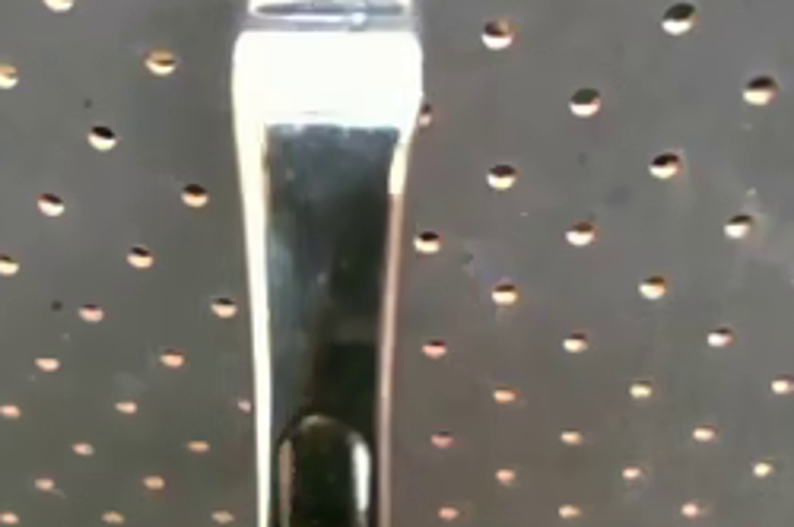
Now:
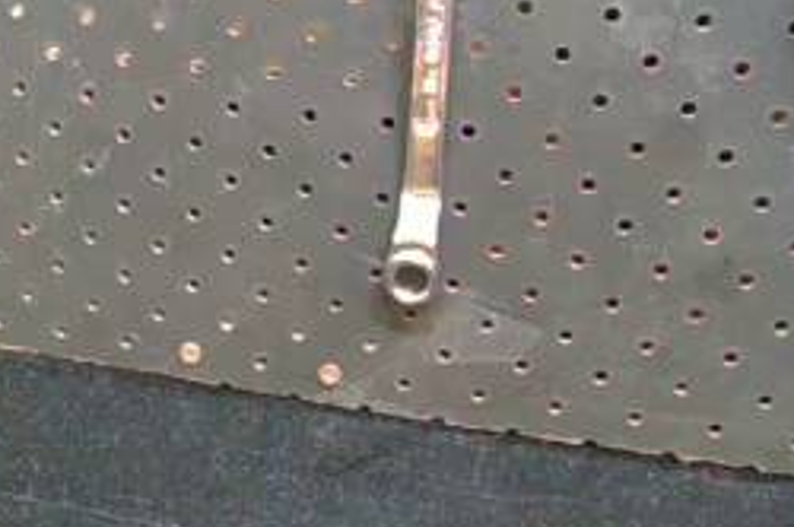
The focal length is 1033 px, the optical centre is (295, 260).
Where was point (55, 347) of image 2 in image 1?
out of view
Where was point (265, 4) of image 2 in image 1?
[129, 278]
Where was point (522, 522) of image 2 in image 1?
out of view
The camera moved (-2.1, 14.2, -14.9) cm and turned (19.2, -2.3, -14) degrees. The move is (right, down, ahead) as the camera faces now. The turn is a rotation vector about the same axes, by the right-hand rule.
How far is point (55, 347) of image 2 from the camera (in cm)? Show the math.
Match in image 1: out of view, so can't triangulate
Depth: about 39.6 cm
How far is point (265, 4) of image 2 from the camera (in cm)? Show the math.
Match in image 1: (129, 278)
Lens distortion: small
Corrected for the turn = (129, 278) rotated by (-19.2, 2.3, 14) degrees = (120, 596)
Disparity in y = 596 - 4 = 592 px
Pixels from centre = 596 - 260 = 336 px
Depth = (focal length * move down - pixels from centre * move ahead) / disparity = (1033 * 14.2 - 336 * (-14.9)) / 592 = (14668.6 - (-5006.4)) / 592 = 19675 / 592 = 33.2 cm
